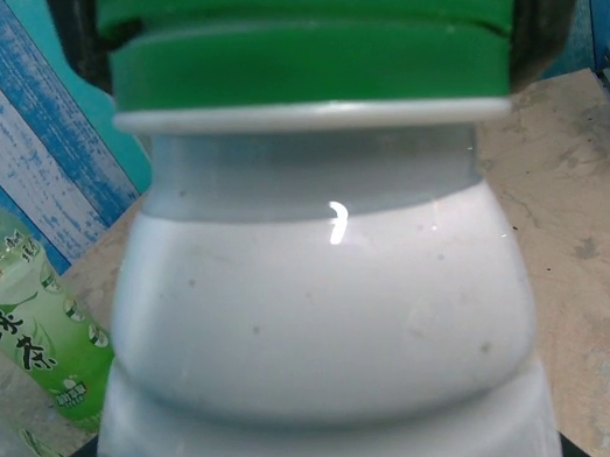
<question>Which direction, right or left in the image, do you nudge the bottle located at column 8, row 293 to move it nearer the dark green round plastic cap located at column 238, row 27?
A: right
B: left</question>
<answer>A</answer>
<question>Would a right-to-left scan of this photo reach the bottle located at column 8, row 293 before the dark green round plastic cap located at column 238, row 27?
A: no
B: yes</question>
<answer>A</answer>
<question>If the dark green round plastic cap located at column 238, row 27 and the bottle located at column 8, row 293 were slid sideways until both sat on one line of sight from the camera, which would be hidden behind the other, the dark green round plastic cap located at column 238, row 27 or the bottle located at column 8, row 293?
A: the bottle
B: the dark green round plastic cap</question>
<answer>A</answer>
